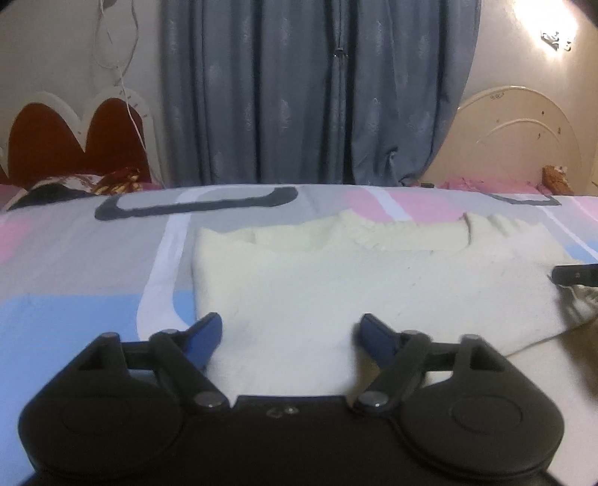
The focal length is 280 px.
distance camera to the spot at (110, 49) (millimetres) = 774
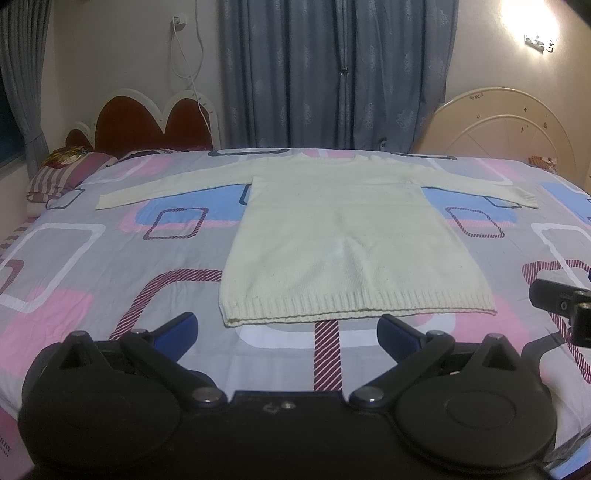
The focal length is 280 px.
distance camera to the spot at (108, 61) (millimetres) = 1264
